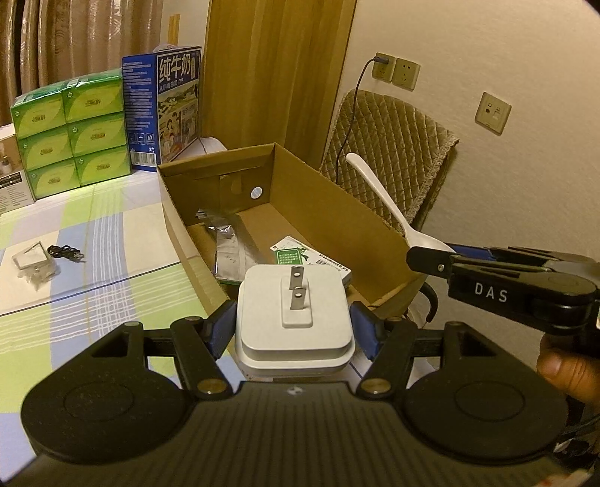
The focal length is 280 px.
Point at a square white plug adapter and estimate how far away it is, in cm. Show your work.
Location: (294, 327)
Opposite edges: (236, 321), (350, 321)
Span in the image = 350 - 236 = 114 px
True span ≈ 5.4 cm
Depth = focal length · true span / span in the image = 280 · 5.4 / 114 = 13.3 cm
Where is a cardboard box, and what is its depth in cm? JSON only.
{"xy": [299, 203], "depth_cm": 47.5}
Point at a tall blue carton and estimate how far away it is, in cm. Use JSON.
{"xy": [161, 81], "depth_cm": 47.6}
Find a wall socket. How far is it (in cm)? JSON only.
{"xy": [492, 112], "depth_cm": 52.5}
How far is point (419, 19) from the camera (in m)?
0.569
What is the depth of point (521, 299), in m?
0.093
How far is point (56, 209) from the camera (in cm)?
44.0
